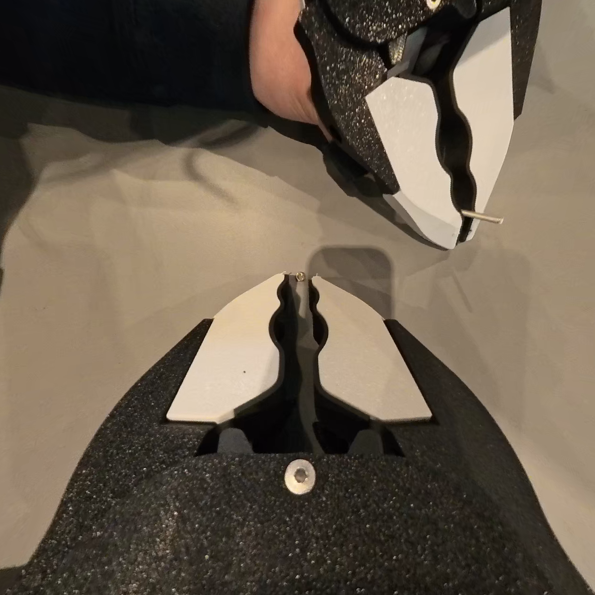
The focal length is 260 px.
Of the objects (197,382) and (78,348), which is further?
(78,348)

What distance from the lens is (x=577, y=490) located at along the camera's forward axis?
0.409 ft

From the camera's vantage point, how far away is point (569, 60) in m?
0.20

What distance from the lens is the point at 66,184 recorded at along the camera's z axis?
0.16 metres

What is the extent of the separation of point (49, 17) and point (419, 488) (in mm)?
252

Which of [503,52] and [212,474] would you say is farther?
[503,52]

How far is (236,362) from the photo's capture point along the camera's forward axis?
77 millimetres

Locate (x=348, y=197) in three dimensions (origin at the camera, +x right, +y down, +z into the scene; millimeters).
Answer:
(33, -64, 164)

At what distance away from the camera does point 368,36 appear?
89 millimetres

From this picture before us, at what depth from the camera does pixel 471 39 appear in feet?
0.33

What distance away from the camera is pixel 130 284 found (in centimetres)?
14.5

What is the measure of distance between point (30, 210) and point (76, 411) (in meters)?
0.12

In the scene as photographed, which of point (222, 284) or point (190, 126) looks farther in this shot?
point (190, 126)

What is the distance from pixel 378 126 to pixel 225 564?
136 millimetres

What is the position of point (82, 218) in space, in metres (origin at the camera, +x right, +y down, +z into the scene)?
(-0.127, -0.046, 0.154)

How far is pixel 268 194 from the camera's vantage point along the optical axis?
0.535 feet

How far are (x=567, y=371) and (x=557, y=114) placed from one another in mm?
187

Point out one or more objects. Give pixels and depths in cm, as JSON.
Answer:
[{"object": "nut", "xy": [299, 276], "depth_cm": 14.9}]
